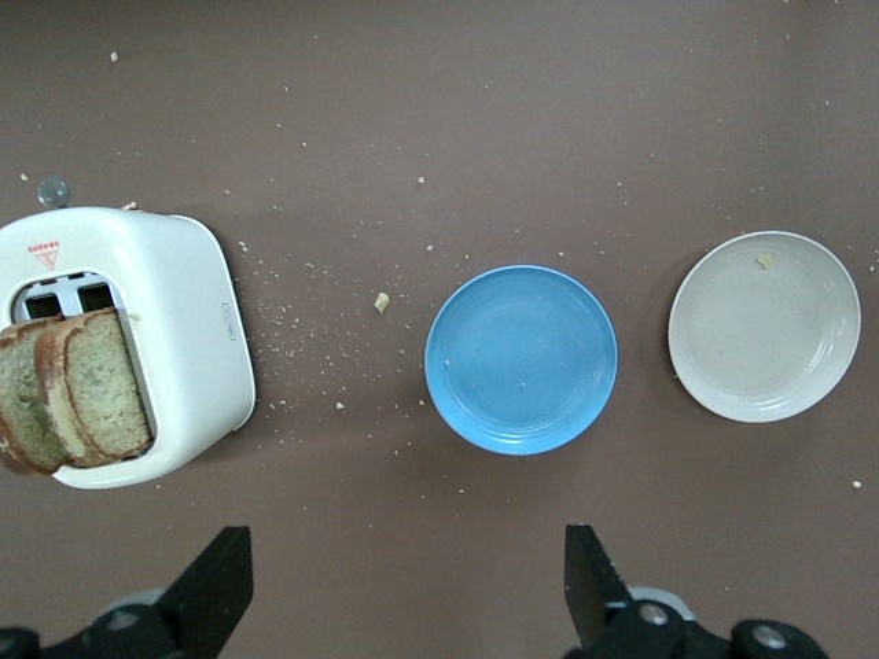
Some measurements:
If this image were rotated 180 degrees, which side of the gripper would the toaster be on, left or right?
right
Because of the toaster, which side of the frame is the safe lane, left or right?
right
